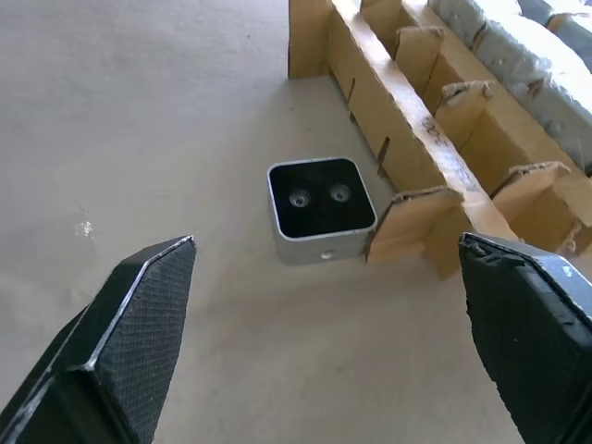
- Which one is less deep in the scene, the spot at pixel 235,288 or the spot at pixel 138,336?
- The spot at pixel 138,336 is in front.
- Assess if the spot at pixel 356,341 is at a larger distance from the camera than the spot at pixel 392,175. (yes/no)
- No
- Which is nearest the camera out of the spot at pixel 158,404 and the spot at pixel 245,106?
- The spot at pixel 158,404 is nearer.
- What is the distance between the camera and the spot at pixel 76,67?
- Maybe 23.3 cm.
